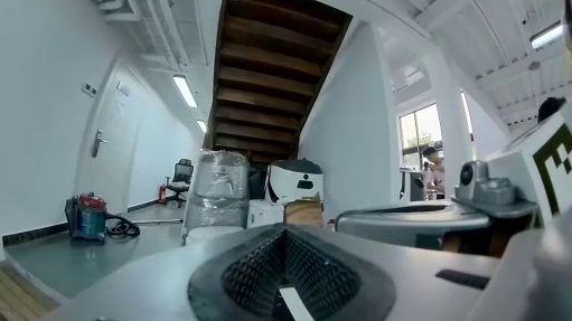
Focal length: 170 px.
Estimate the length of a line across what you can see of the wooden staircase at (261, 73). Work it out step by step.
Real size ≈ 129.0 cm
Edge pixels: (215, 56), (317, 95)
Size in pixels = √((317 - 215)² + (95 - 56)²) = 109 px
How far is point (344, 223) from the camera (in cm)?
12.2
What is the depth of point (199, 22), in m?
1.501
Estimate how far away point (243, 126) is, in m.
2.437
